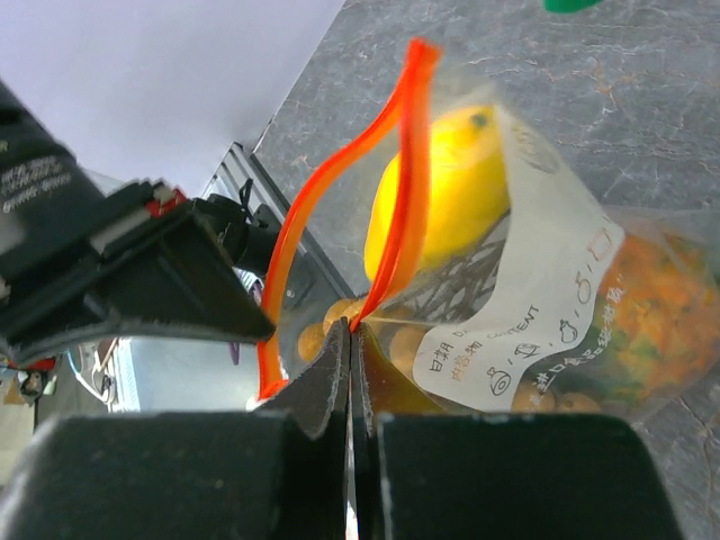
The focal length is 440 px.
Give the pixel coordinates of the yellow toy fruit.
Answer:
(450, 191)

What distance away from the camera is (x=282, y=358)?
55.9 centimetres

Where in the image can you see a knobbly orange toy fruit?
(664, 305)

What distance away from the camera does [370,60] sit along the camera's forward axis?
1.962 ft

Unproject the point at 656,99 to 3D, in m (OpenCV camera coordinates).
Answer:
(0.229, -0.132, 0.333)

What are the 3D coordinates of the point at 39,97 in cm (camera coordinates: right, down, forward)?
(-46.5, -25.5, 63.6)

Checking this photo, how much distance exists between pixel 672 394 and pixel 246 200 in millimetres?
611

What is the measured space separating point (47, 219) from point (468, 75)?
403 millimetres

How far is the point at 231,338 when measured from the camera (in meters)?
0.234

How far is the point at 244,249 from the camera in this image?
559 millimetres

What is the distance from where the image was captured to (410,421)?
0.111 feet

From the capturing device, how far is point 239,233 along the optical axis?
53.8cm

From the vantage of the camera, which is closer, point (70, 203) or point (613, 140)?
point (70, 203)

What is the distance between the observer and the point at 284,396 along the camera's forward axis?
0.085 m

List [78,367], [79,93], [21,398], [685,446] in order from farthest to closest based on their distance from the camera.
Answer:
1. [21,398]
2. [78,367]
3. [79,93]
4. [685,446]

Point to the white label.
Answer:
(540, 316)

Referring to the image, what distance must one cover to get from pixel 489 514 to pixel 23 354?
20.4cm

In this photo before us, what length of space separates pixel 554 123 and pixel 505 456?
41.6 centimetres

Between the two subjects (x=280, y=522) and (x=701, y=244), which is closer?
(x=280, y=522)

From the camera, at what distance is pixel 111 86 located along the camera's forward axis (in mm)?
673
